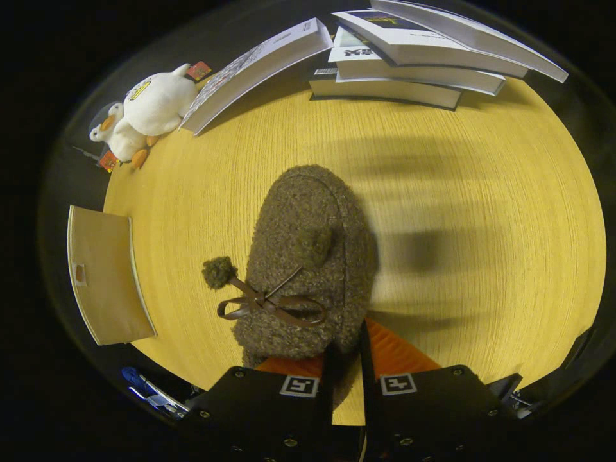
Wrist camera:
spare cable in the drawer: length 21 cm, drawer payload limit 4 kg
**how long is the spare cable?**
The spare cable is 21 cm long.

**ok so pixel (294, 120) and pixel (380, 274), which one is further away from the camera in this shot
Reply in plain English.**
Comparing pixel (294, 120) with pixel (380, 274), the object at greater depth is pixel (294, 120).

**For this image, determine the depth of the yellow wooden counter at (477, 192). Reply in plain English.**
The camera sees the yellow wooden counter at (477, 192) at a depth of 5.3 inches.

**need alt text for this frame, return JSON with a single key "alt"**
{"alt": "Wrist camera view of a gripper at a fuzzy brown slipper with a bow on a wooden tabletop, with books and white plush toys behind"}

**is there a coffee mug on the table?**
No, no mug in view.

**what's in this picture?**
A gripper with orange fingertips is at a fuzzy brown slipper on a light wooden table, with books, white bird-like plush toys and a tan box-like object around the edges.

